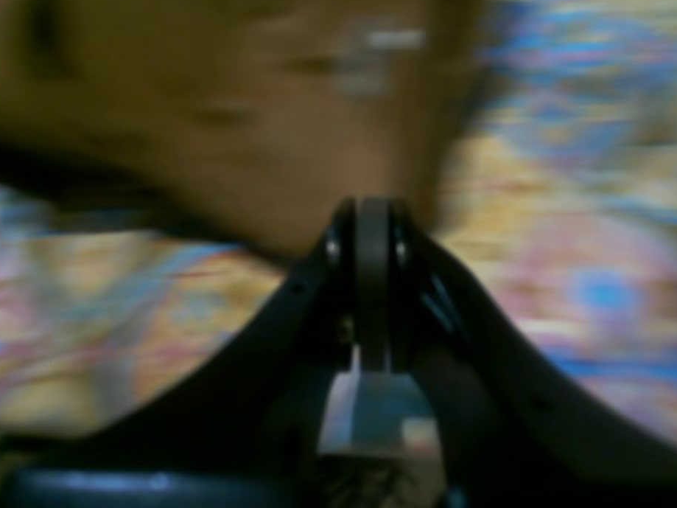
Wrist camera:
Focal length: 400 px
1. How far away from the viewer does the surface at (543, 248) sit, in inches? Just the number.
5.2
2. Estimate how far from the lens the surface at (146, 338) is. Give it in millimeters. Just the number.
142
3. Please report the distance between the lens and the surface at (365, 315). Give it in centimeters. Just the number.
9.4
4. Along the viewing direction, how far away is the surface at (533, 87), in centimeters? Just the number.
15.9
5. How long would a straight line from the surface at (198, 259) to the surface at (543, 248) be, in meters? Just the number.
0.120
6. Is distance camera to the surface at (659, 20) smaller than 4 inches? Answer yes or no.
No.
